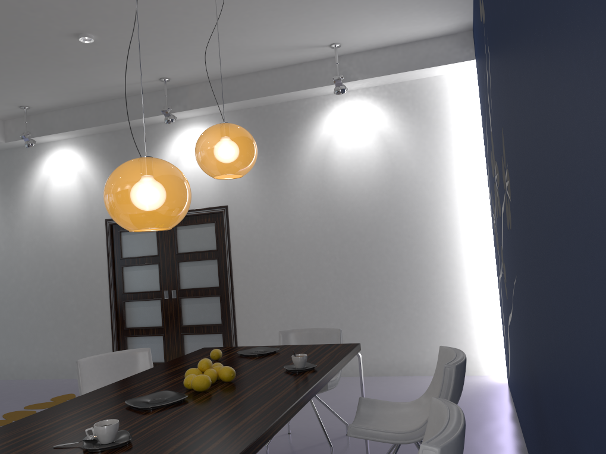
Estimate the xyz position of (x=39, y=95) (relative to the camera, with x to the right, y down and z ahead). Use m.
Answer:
(-3.09, -1.55, 6.19)

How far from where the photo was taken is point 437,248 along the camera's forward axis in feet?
18.5

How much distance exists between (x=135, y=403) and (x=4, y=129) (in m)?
6.18

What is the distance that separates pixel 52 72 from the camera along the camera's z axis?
5.52 m

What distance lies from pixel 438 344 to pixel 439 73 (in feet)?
9.45

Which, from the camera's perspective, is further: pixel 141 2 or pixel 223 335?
pixel 223 335

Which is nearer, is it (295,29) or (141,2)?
(141,2)

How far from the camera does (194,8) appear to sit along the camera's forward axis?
4388 millimetres

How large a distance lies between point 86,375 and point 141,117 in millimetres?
3772

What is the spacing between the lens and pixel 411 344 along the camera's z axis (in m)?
5.68

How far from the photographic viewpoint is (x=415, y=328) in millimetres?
5669

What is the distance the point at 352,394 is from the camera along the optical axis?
201 inches

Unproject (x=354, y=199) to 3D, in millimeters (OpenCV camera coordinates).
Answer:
(580, -303, 5913)

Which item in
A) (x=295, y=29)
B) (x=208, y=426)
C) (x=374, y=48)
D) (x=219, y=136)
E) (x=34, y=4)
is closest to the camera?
(x=208, y=426)

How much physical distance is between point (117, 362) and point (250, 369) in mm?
1327

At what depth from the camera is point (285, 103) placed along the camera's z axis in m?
6.19

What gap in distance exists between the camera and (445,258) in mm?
5598

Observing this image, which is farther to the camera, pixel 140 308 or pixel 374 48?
pixel 140 308

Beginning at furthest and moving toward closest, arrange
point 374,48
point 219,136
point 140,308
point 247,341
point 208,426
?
point 140,308
point 247,341
point 374,48
point 219,136
point 208,426

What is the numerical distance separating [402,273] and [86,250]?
4.13m

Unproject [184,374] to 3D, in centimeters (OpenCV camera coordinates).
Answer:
(-64, 80, 285)

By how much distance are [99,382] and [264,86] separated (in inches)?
145

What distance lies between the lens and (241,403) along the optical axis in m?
2.16
